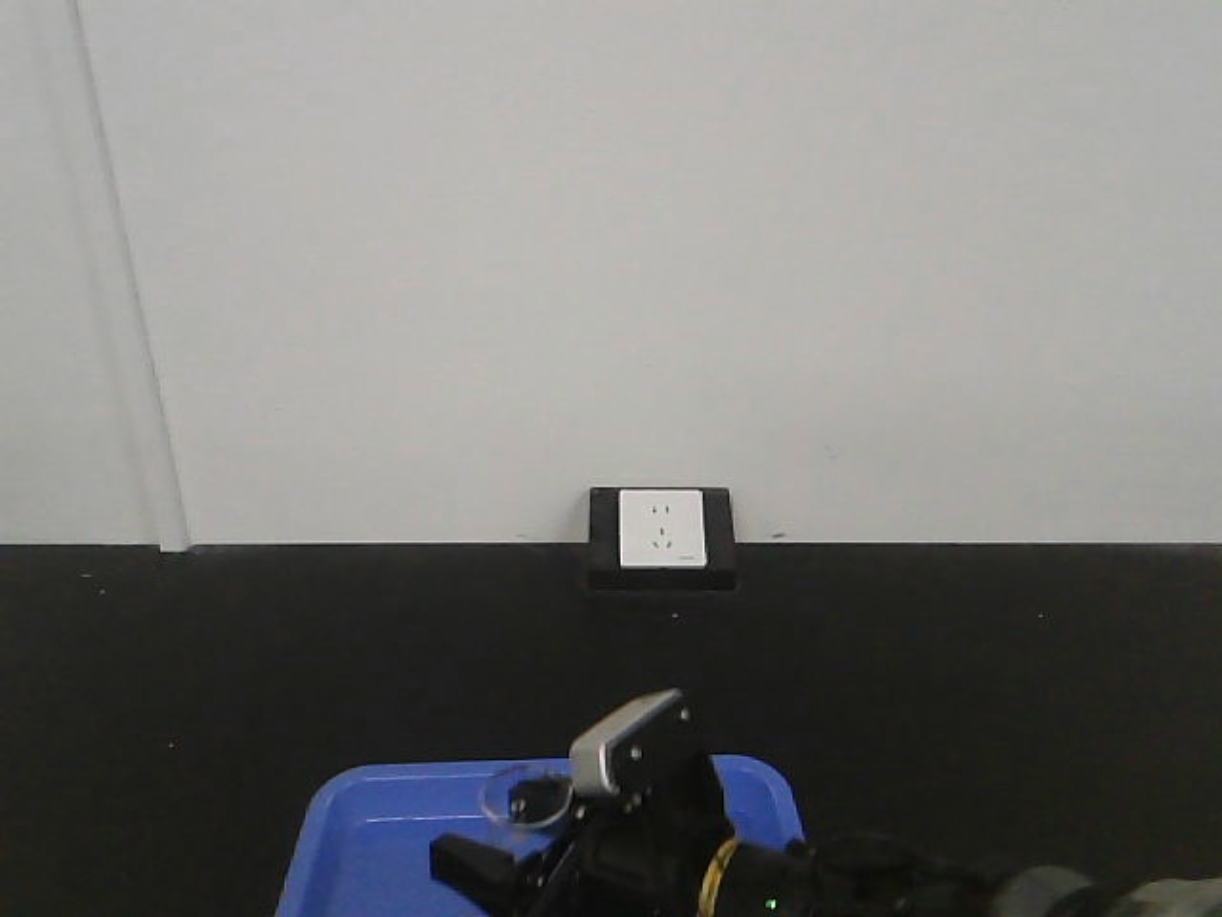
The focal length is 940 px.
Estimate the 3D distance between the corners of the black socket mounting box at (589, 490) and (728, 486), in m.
0.145
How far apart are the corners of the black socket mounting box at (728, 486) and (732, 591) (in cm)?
11.5
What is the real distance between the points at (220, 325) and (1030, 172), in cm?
77.6
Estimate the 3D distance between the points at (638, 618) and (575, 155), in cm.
43.2
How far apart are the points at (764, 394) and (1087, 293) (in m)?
0.320
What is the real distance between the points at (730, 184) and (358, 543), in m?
0.529
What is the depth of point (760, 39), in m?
0.810
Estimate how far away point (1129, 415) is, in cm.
95.1
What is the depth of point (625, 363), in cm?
92.8
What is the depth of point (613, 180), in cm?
84.9
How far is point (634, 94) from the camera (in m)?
0.821
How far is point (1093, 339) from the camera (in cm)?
92.1
